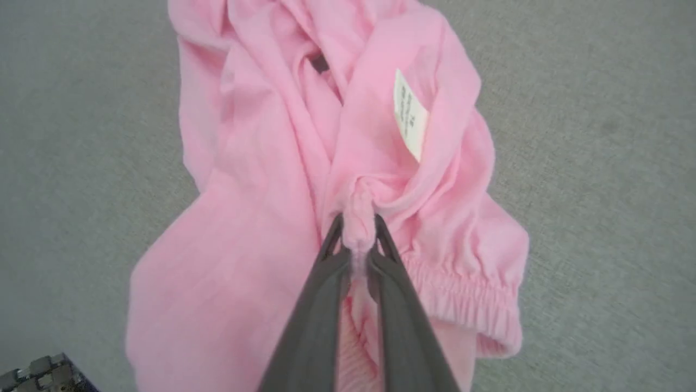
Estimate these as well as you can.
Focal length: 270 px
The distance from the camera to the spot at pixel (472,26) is 17.3 cm.
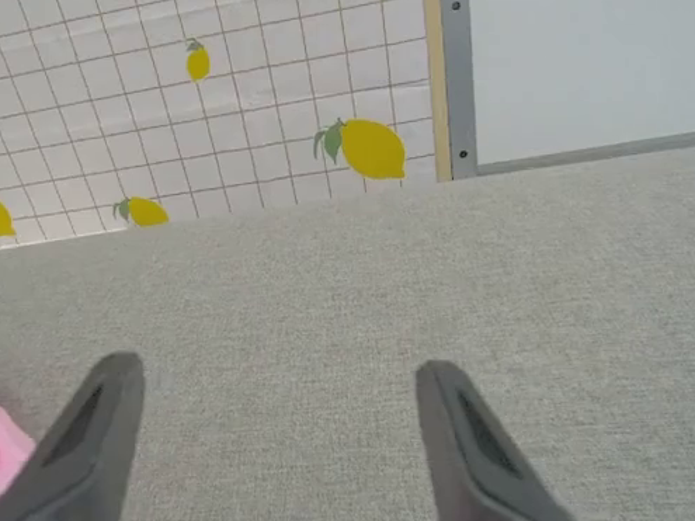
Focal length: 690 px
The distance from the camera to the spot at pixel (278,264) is 36.7 cm.
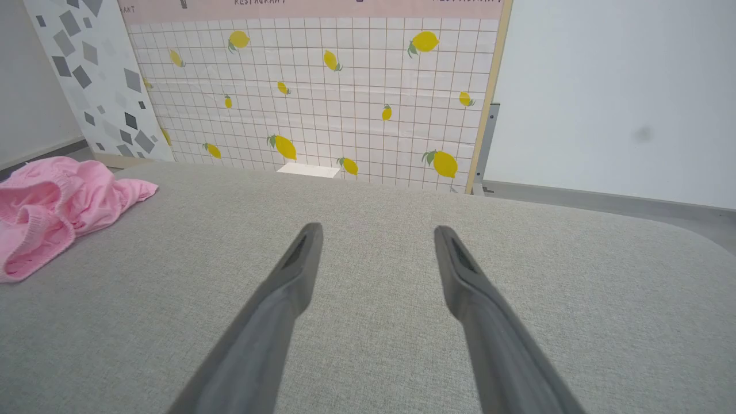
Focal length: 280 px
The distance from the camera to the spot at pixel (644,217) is 101.3 cm.
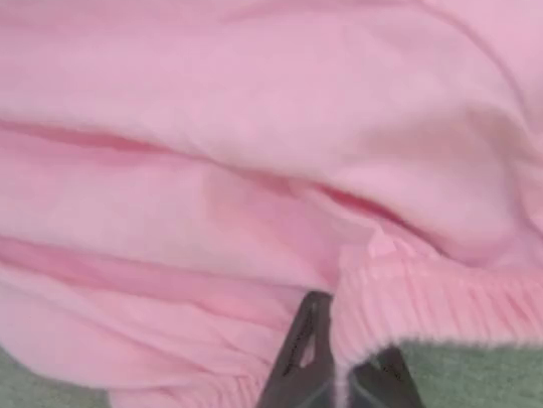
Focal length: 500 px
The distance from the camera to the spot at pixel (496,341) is 8.4 cm.
